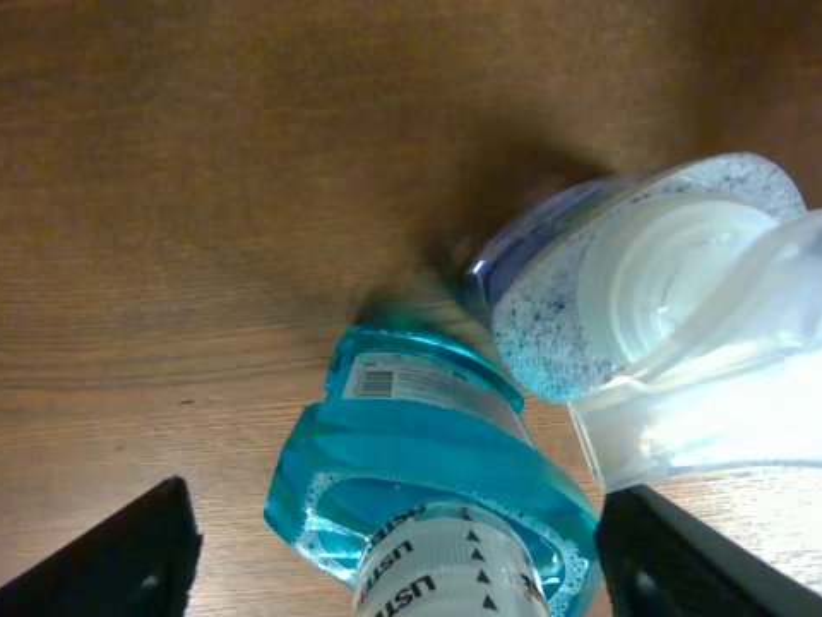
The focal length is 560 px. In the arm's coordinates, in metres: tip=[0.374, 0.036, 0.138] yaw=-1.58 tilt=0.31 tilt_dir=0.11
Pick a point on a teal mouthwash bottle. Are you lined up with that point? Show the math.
Teal mouthwash bottle: pixel (475, 499)
Where the gripper would land: (403, 441)
Offset right in the image ≈ 0.016 m
Offset up in the image ≈ -0.010 m
Image right, in the arm's axes = (cos(yaw), sin(yaw)) = (cos(-1.58), sin(-1.58)) = (-0.009, -1.000)
Image up, in the arm's axes = (-sin(yaw), cos(yaw)) = (1.000, -0.009)
Move = offset right × image right + offset up × image up = 0.016 × (-0.009, -1.000) + (-0.010) × (1.000, -0.009) = (-0.010, -0.016) m
New position = tip + move = (0.374, 0.036) + (-0.010, -0.016) = (0.364, 0.020) m
Distance to move = √((-0.010)² + (-0.016)²) = 0.019 m
Lined up (within 0.02 m)? 0.019 < 0.02, so yes
